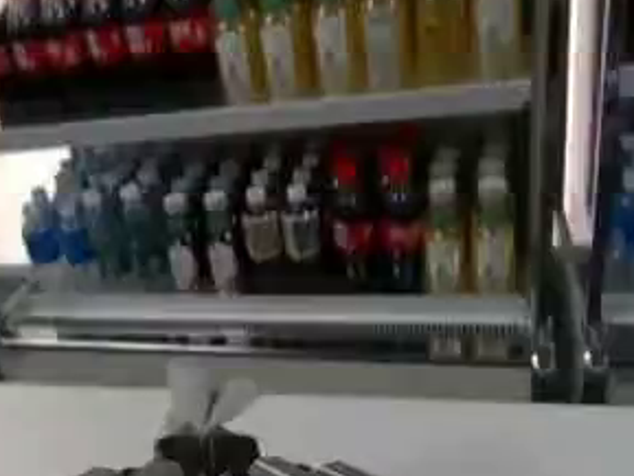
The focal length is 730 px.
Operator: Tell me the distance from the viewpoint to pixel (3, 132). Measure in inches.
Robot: 47
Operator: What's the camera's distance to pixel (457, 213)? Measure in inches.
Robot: 45
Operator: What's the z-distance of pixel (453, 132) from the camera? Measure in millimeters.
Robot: 1260
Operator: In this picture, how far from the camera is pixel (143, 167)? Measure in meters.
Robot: 1.33
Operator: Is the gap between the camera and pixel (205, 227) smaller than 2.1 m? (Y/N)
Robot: Y
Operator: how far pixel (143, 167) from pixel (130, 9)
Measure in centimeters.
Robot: 32
